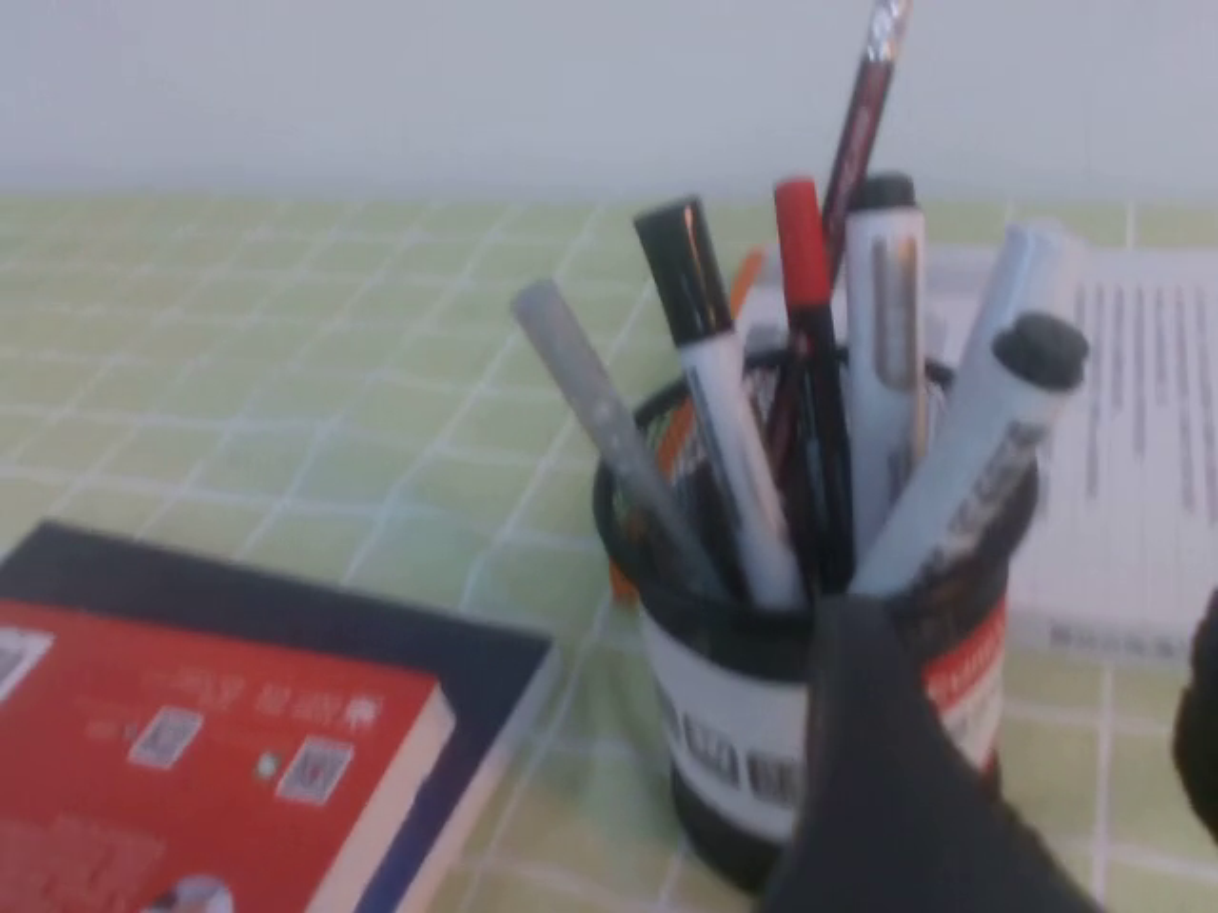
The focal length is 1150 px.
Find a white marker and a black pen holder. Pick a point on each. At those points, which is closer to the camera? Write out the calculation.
White marker: at (1013, 398), depth ~ 19.3 cm
Black pen holder: at (729, 660), depth ~ 23.4 cm
Comparison: 19.3 < 23.4
Closer to the camera: white marker
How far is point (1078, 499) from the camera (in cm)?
34.7
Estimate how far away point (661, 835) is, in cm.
30.1
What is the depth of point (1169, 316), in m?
0.412
